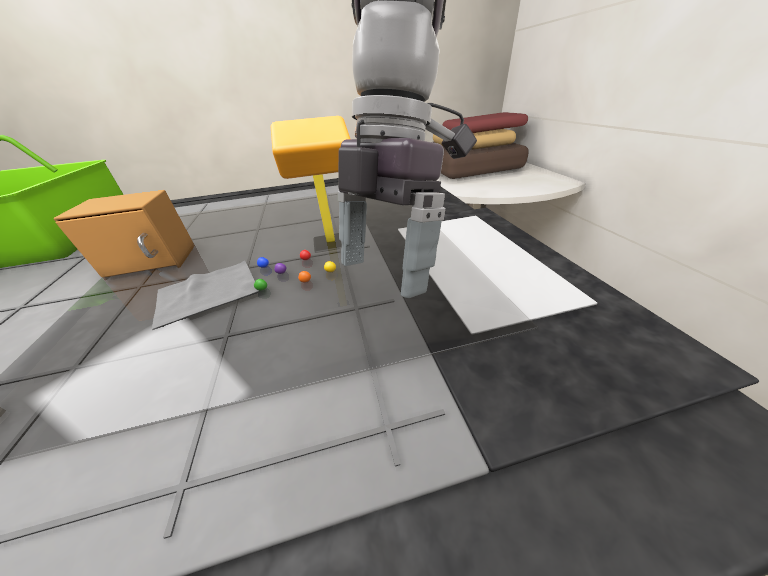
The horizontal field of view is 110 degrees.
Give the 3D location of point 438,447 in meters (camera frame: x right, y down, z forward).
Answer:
(0.060, 0.174, 0.297)

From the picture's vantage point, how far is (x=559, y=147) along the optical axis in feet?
4.680

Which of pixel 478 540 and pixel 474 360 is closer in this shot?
pixel 478 540

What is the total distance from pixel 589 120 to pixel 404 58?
1.527 metres

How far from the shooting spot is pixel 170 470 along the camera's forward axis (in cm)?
29.5

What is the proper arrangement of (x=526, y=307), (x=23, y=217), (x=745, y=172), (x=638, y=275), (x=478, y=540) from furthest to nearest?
(x=638, y=275), (x=745, y=172), (x=23, y=217), (x=526, y=307), (x=478, y=540)

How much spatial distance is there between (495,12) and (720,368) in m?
2.385

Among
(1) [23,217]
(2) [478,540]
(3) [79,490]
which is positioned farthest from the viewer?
(1) [23,217]

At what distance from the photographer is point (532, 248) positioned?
0.618 m

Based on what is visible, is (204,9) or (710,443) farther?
(204,9)

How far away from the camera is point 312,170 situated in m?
0.361

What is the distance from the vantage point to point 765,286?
832 mm

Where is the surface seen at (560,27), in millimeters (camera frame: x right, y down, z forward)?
(841, -1241, 1295)

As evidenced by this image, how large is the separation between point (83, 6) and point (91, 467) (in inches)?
88.60

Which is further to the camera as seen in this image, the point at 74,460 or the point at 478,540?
the point at 74,460

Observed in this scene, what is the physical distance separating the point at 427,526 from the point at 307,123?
0.473 meters

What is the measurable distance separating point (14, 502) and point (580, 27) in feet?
6.826

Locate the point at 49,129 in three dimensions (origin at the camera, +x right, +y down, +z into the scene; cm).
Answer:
(-193.9, -91.9, 157.5)

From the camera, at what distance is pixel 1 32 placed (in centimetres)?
134.1

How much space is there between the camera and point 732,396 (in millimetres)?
331

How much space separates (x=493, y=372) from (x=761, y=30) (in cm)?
127.1

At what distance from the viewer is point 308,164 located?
353 mm

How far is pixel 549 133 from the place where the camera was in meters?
1.469
